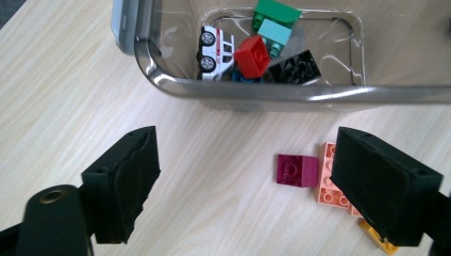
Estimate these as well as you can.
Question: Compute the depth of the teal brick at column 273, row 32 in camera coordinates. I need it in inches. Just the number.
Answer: 9.5

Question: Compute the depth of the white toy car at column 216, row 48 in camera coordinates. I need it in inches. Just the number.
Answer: 9.2

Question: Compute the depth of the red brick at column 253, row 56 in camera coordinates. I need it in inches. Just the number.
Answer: 9.1

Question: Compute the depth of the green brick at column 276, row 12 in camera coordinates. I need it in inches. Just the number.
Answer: 9.6

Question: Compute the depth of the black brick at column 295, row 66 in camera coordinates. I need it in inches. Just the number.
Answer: 9.5

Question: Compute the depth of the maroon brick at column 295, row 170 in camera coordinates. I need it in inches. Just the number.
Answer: 9.3

